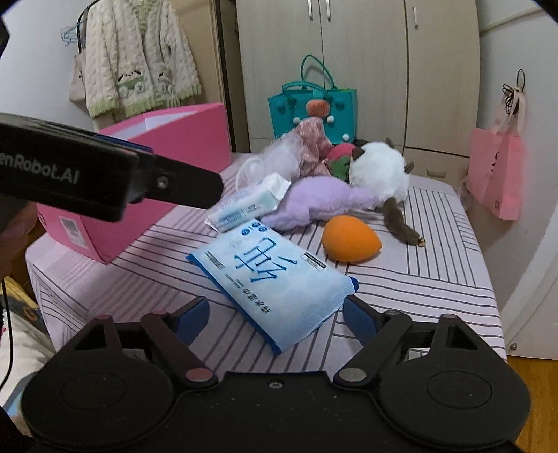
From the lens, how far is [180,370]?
61 millimetres

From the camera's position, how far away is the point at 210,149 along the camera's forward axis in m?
0.360

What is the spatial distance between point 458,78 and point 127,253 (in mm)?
1212

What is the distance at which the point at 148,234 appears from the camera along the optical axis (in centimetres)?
26.9

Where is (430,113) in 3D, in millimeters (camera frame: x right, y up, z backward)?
(637, 525, -831)

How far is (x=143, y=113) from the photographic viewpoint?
855 millimetres

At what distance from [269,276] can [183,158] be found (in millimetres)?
214

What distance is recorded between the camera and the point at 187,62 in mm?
917

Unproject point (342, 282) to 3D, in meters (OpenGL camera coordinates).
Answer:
(0.048, -0.030, -0.180)

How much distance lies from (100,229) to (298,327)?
0.676 feet

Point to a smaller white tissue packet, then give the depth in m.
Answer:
(249, 201), 0.231 m

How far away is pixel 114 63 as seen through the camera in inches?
26.10

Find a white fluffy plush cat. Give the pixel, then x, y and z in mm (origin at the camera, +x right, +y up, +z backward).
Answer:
(380, 171), at (112, 74, -254)

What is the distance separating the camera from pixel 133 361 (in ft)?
0.197

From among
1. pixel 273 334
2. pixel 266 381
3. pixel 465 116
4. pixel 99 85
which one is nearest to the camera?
pixel 266 381

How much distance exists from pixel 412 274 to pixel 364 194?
89mm

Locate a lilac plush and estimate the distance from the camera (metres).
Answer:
(321, 200), 0.241 metres

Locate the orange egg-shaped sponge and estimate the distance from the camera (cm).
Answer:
(351, 237), 20.1 cm

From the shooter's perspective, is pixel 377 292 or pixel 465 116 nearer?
pixel 377 292

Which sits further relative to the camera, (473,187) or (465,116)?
(465,116)

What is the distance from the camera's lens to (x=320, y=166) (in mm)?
324
